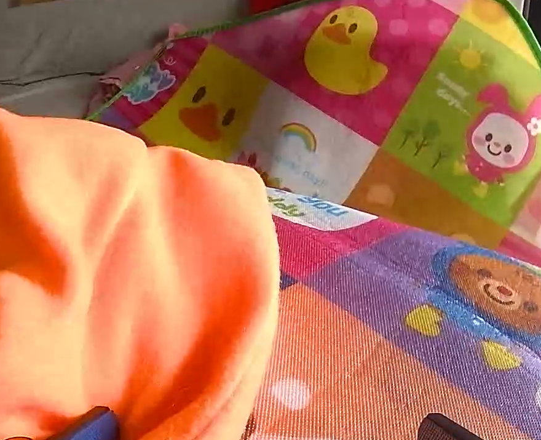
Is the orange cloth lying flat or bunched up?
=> The orange cloth is bunched up.
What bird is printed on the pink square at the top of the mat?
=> A yellow duck
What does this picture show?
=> A bunched orange cloth sits in front of a colourful mat printed with cartoon characters, with the dark tips of a gripper at the bottom edge.
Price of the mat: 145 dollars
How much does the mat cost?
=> 145 dollars
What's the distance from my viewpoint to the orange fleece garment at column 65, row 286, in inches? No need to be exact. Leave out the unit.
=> 6
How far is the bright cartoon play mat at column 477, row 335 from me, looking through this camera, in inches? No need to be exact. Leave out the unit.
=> 9
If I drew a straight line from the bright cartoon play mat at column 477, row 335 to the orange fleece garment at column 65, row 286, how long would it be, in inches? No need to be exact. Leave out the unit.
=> 8
